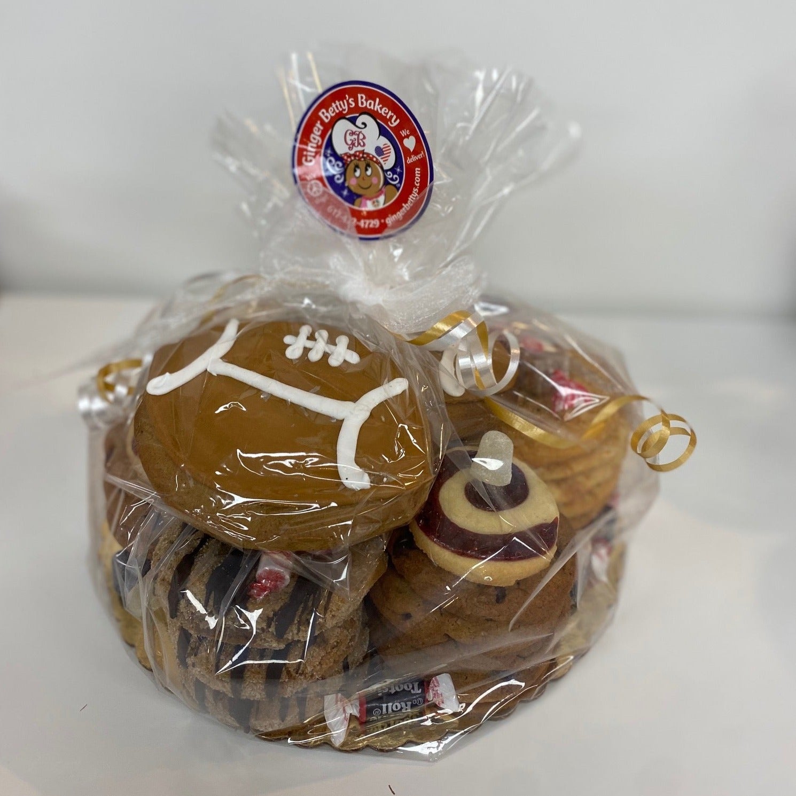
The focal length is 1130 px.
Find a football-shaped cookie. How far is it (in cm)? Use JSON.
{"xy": [290, 433], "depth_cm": 45.2}
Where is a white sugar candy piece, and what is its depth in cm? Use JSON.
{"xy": [493, 459], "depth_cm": 47.5}
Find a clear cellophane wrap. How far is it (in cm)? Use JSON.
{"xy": [366, 451], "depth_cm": 45.1}
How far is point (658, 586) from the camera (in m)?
0.554
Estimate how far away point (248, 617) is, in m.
0.448
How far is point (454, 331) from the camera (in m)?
0.498
